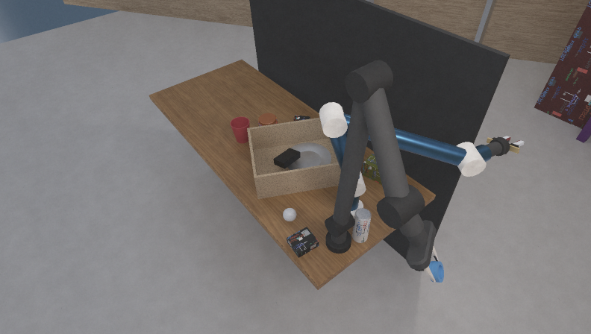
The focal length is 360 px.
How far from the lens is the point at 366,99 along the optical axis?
71.1cm

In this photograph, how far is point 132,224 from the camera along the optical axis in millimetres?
2223

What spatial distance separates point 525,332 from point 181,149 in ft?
7.84

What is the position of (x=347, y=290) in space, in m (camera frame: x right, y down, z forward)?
(0.272, 0.644, 1.852)

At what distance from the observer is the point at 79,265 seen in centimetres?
203.0

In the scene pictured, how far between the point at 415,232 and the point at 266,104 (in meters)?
1.25

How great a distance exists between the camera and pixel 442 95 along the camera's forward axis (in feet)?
4.16

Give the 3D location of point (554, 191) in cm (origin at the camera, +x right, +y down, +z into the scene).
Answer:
(165.5, 15.5, 225.8)

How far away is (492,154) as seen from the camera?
107.2 cm

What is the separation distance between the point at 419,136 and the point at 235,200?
1531mm

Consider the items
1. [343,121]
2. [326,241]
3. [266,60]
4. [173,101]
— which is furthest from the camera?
[266,60]

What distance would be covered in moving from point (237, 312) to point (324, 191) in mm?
853

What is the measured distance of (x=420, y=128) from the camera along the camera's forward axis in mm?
1428

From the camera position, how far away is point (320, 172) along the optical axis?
1.35 metres

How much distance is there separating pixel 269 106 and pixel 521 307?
161.2cm

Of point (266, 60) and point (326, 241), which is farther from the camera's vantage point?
point (266, 60)

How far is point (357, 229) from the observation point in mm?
1182

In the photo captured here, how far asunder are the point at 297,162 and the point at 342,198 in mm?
531

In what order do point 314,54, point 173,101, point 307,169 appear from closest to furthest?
point 307,169, point 314,54, point 173,101

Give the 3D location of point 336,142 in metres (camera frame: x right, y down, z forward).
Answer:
(0.123, -0.072, 1.051)

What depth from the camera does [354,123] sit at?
2.619ft

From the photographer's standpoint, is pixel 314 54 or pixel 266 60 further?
pixel 266 60

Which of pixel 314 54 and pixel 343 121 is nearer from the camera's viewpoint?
pixel 343 121
